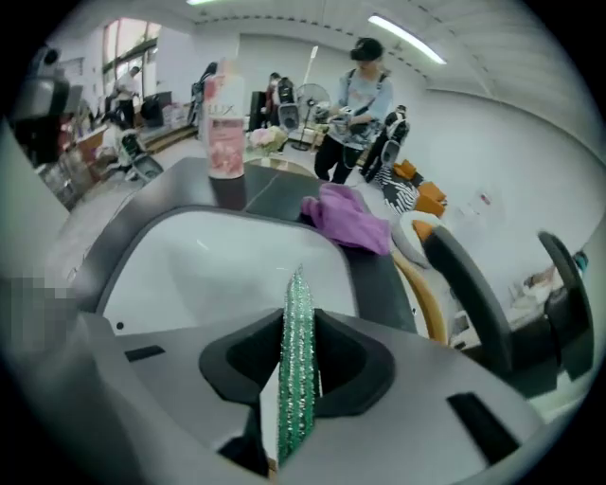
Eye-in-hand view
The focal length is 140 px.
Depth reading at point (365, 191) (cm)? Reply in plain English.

About 244.6 centimeters.

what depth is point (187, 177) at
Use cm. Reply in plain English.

It's 23.3 centimeters away.

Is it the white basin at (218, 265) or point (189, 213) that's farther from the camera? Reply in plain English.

That would be point (189, 213).

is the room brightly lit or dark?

brightly lit

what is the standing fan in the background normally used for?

blowing air to cool people

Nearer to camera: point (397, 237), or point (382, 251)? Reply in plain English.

Going with point (382, 251).

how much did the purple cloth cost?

can't tell from the photo

